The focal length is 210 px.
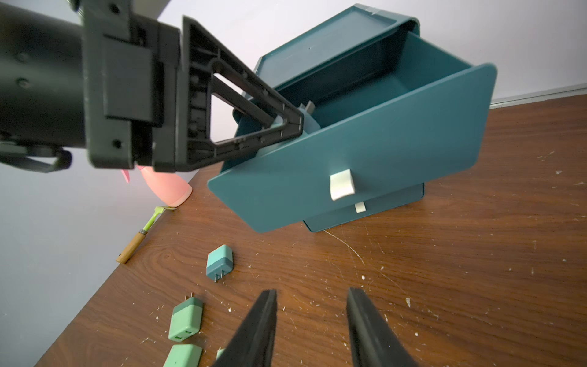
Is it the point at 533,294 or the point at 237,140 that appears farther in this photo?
the point at 533,294

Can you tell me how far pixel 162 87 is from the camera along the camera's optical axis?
10.0 cm

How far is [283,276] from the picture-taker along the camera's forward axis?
0.33 metres

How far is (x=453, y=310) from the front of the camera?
0.711 ft

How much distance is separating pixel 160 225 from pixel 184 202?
0.298 feet

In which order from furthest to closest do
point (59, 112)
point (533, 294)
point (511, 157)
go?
point (511, 157) > point (533, 294) > point (59, 112)

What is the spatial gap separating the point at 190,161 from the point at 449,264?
0.29 meters

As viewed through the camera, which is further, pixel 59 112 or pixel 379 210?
pixel 379 210

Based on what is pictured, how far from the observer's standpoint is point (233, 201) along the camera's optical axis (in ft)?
0.55

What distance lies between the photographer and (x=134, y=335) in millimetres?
386

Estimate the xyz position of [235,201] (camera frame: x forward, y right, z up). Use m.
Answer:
(0.168, -0.053, -0.013)

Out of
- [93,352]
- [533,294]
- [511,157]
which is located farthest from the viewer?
[93,352]

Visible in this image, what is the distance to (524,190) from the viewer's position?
26.3cm

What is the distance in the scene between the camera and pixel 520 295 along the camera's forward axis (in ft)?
0.67

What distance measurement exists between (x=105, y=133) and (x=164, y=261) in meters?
0.51

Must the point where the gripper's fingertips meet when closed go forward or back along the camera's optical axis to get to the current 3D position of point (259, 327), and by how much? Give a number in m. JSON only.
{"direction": "back", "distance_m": 0.020}

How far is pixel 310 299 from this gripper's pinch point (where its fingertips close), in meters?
0.22

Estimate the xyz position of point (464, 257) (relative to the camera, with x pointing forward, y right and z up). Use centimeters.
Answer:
(24.4, 19.4, -8.1)

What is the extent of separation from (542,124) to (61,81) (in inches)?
20.69

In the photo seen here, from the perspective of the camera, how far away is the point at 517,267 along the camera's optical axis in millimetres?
218

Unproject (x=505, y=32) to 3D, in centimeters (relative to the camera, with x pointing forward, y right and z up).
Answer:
(31.9, 31.9, 22.0)

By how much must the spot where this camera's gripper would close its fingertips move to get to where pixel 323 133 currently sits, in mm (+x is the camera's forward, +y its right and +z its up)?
(38, 14, 81)

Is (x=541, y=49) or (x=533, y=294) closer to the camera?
(x=533, y=294)

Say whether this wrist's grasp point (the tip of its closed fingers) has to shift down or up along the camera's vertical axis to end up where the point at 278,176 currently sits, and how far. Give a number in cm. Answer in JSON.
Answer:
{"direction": "up", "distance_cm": 5.6}

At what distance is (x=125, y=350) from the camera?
37.2cm

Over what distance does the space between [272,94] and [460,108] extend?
0.12 m

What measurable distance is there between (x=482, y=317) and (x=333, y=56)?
0.28 m
